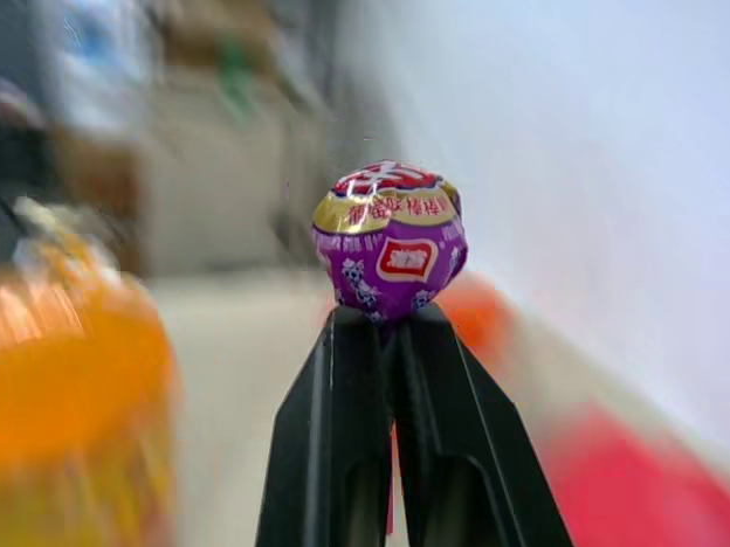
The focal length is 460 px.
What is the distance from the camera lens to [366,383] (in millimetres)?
67

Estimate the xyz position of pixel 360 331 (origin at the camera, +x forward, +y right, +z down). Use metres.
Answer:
(0.077, -0.001, 0.010)

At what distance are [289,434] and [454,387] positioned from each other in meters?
0.025

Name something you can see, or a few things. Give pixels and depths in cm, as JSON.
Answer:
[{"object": "purple lollipop", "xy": [391, 240], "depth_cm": 7.6}]

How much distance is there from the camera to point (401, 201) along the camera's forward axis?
3.09 inches

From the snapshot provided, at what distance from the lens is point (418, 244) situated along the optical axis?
77mm

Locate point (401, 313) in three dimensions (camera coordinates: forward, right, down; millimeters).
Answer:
(81, 6, 7)

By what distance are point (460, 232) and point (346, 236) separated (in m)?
0.021

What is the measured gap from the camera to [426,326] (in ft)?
0.262

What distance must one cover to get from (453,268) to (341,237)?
0.021 metres

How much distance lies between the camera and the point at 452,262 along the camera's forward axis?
0.267 feet

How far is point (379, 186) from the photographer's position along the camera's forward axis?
0.264ft

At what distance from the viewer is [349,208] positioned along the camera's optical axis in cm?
7.9

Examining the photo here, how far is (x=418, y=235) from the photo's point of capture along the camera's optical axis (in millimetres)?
77

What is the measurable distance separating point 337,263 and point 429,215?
0.058ft
